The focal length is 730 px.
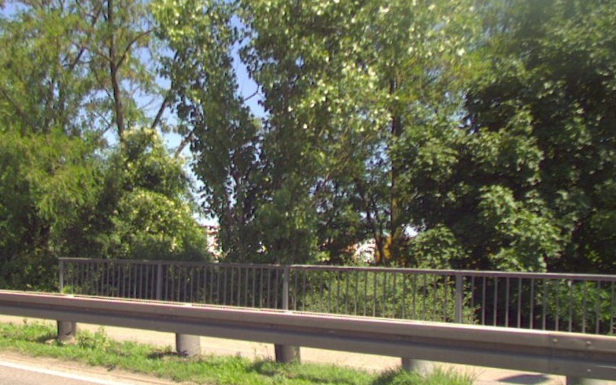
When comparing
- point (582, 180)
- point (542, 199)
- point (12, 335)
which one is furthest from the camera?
point (582, 180)

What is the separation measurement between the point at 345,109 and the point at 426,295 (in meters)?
2.79

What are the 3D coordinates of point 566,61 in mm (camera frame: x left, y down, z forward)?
(-4029, -2009, 12643)

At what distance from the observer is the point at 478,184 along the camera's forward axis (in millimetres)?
12707

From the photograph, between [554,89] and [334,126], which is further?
[554,89]

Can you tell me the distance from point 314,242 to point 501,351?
575 cm

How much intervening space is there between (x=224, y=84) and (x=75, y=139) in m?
3.87

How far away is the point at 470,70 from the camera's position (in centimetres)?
1406

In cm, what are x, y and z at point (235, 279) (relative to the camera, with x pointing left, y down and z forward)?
(114, 133, 1138)

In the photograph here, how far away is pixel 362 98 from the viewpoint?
9.86m

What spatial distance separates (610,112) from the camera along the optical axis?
13.3 metres

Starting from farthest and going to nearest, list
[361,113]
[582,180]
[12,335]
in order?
1. [582,180]
2. [361,113]
3. [12,335]

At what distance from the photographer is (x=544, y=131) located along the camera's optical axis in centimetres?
1269

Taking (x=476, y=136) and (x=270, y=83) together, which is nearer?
(x=270, y=83)

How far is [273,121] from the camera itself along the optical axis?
35.9 feet

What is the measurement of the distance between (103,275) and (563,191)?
27.9 ft

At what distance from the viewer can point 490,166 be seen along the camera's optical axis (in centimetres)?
1215

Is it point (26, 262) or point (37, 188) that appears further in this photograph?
point (26, 262)

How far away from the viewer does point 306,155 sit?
11.1m

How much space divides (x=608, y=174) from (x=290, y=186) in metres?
5.51

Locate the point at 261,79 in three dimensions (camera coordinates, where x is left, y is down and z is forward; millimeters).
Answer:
(671, -1510, 10217)

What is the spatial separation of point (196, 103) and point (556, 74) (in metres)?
5.80

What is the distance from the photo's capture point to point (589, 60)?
40.5 ft
